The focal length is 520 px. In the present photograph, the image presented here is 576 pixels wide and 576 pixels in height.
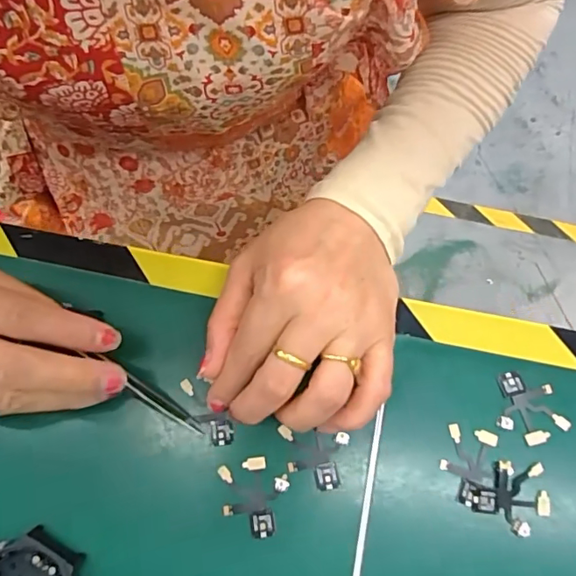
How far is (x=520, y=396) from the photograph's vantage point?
0.840 ft

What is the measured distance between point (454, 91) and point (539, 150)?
98.8cm

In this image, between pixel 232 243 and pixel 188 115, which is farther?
pixel 232 243

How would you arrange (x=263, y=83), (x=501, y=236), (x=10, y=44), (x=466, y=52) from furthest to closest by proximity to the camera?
(x=501, y=236)
(x=466, y=52)
(x=263, y=83)
(x=10, y=44)

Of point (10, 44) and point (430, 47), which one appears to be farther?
point (430, 47)

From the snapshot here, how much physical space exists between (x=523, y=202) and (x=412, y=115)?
95.1 centimetres

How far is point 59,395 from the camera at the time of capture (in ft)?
0.72

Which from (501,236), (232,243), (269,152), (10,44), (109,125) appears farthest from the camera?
(501,236)

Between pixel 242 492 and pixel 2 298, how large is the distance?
0.453 ft

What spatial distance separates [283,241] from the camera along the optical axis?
0.776ft

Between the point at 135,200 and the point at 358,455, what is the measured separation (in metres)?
0.25

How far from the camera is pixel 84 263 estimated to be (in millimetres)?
282

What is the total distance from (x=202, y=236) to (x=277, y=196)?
0.07m

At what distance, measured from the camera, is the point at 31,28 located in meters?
0.21

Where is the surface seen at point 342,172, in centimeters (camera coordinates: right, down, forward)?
(2.9, -6.1, 27.3)

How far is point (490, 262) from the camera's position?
1.10 m

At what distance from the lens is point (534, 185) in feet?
3.68

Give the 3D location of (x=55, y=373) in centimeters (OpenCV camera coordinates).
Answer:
(-9.5, 3.5, 21.2)

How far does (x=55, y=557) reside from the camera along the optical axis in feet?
0.76

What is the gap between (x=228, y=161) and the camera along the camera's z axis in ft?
1.23

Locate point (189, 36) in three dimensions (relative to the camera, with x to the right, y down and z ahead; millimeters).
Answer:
(-45, -115, 235)

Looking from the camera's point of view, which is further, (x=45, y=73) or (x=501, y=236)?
(x=501, y=236)

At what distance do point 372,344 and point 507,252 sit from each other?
975 mm
